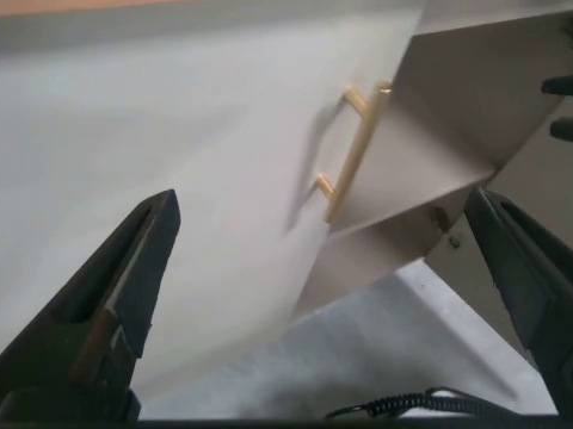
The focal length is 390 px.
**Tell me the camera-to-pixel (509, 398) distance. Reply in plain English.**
86.6 cm.

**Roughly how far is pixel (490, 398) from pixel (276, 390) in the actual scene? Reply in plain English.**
I'd say 49.0 cm.

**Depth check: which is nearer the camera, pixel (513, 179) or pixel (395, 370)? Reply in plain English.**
Pixel (513, 179), it seems.

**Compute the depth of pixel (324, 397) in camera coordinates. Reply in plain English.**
It's 78.6 cm away.

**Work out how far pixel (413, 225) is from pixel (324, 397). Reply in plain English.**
Estimated: 42.4 cm.

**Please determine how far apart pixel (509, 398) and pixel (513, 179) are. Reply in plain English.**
My estimate is 55.0 cm.

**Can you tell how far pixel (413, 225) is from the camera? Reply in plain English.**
It's 89.1 cm away.

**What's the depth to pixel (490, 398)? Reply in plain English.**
85.3 cm.

